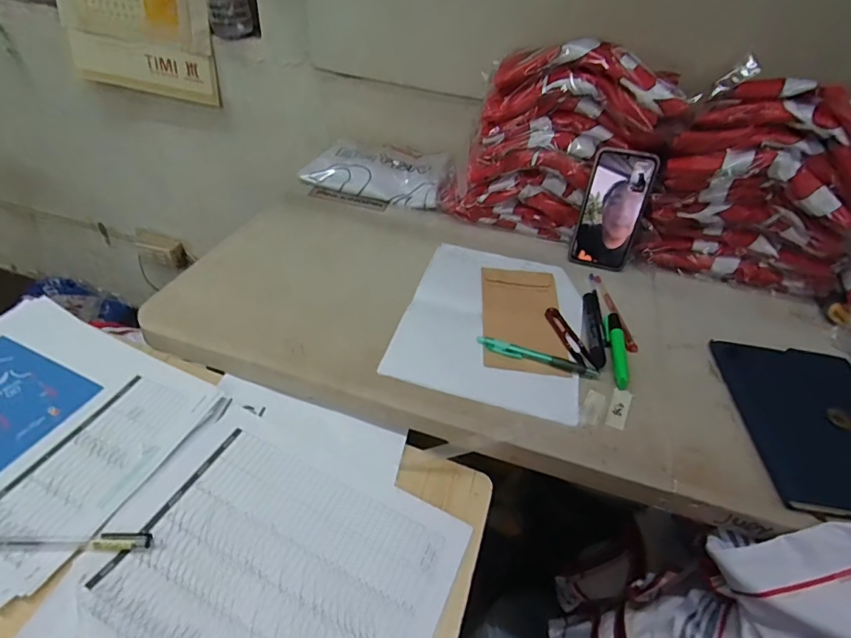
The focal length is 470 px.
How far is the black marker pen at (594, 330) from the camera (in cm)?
58.3
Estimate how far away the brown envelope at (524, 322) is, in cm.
59.7
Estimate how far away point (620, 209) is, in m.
0.651
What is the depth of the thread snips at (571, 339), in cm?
57.0
